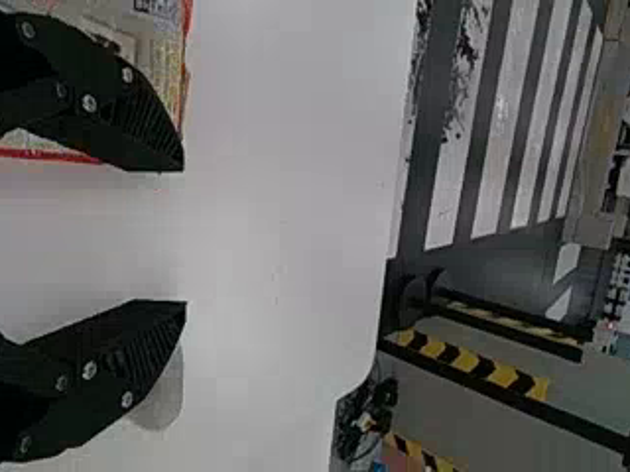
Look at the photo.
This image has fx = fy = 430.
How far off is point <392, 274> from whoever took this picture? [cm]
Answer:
226
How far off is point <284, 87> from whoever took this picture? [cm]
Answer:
41
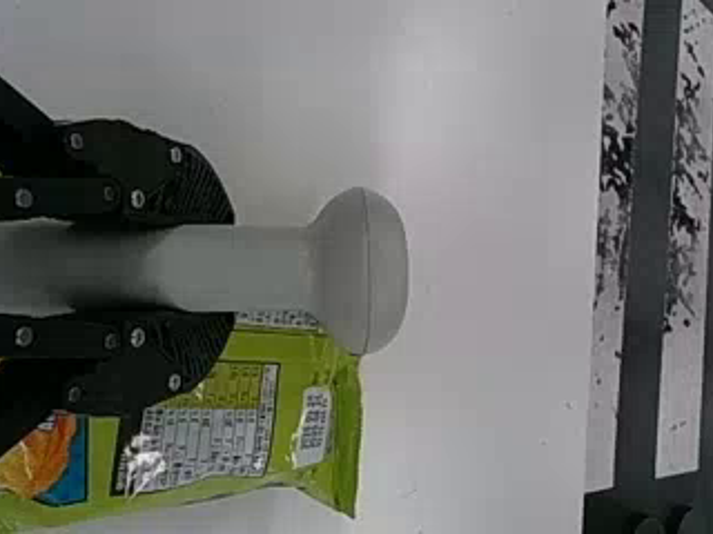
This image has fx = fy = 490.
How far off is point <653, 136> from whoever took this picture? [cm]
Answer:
199
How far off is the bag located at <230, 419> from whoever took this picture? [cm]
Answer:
23
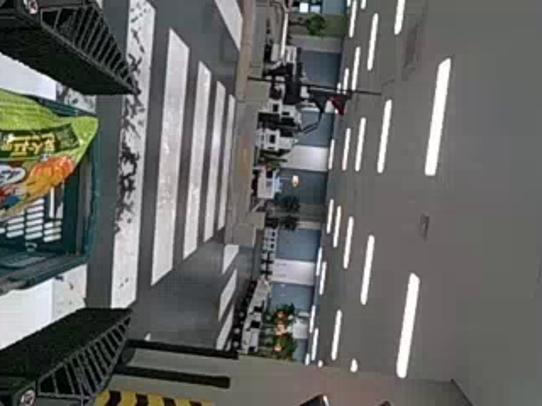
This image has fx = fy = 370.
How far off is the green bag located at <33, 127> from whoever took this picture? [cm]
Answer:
36
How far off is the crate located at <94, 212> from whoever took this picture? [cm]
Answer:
49
